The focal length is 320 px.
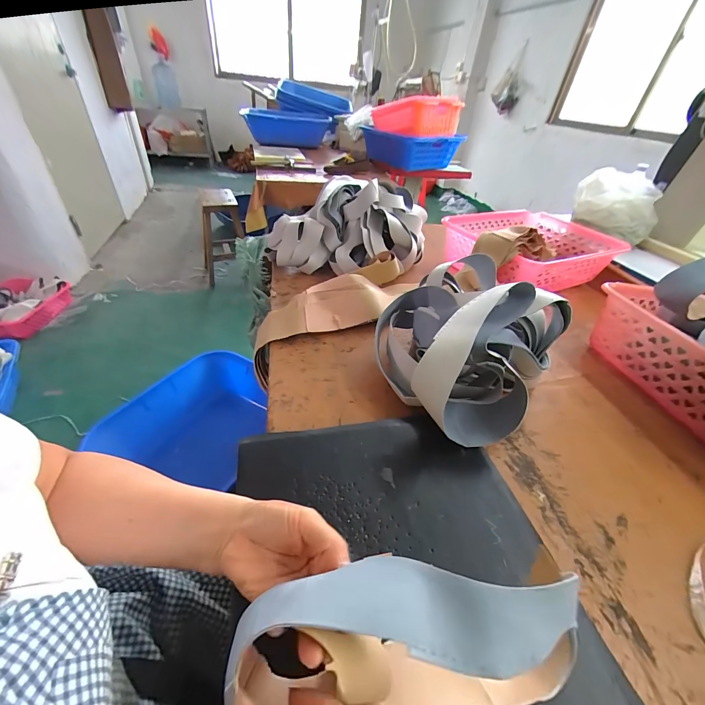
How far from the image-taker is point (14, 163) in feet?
4.52

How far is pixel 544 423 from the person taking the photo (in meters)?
0.49

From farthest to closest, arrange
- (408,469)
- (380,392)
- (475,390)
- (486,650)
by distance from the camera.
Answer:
(380,392) → (475,390) → (408,469) → (486,650)

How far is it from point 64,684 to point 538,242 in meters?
0.92

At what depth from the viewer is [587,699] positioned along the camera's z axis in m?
0.25

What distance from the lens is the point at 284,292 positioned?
0.73 m

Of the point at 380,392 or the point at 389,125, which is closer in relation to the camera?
the point at 380,392

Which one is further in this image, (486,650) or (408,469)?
(408,469)

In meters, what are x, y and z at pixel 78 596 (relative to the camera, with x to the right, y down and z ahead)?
(-0.165, 0.147, 0.194)

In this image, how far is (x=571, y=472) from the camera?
0.43 m

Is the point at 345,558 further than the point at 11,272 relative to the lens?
No

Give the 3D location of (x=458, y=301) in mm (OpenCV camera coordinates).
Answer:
(153, -74, 466)

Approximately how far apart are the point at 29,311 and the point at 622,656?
2072mm

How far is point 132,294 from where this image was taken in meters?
1.77

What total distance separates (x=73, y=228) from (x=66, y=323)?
52.2cm

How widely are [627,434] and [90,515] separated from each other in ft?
2.25

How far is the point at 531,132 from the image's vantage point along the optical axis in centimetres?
223.9

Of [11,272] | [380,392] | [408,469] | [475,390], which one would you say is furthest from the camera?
[11,272]

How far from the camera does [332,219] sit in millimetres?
771

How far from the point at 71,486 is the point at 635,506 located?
625mm

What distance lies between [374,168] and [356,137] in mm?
337

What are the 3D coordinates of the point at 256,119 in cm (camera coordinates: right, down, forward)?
(-54.0, -131.6, 181.6)

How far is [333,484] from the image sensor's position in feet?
1.21
